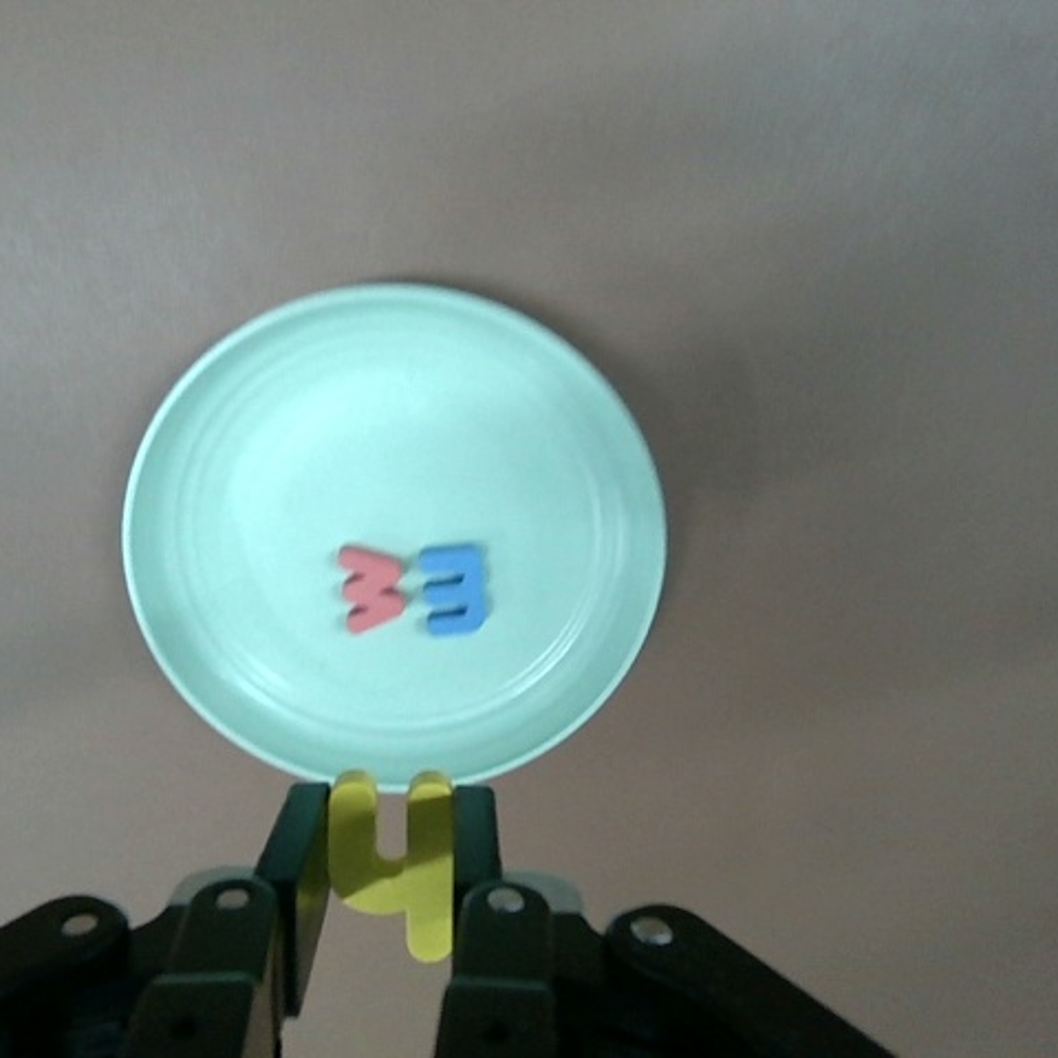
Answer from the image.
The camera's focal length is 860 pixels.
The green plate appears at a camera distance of 319 mm.
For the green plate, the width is 197 mm.
